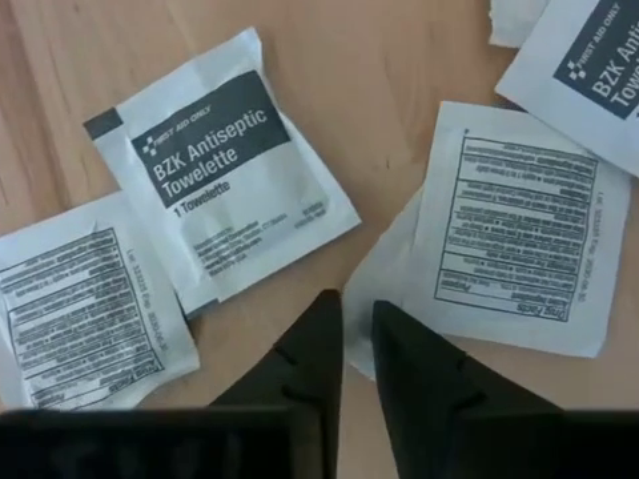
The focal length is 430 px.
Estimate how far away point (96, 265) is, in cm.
10.6
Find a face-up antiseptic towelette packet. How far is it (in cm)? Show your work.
Position in the image: (222, 168)
Endpoints: (167, 75), (276, 270)
Span in the image = sqrt((276 - 167)**2 + (270 - 75)**2) = 223 px
Actual span ~ 5.3 cm
Depth = focal length * actual span / span in the image = 430 * 5.3 / 223 = 10.2 cm
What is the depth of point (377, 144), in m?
0.102
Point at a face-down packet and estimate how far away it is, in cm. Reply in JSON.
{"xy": [515, 233], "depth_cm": 10.1}
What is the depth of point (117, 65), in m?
0.103
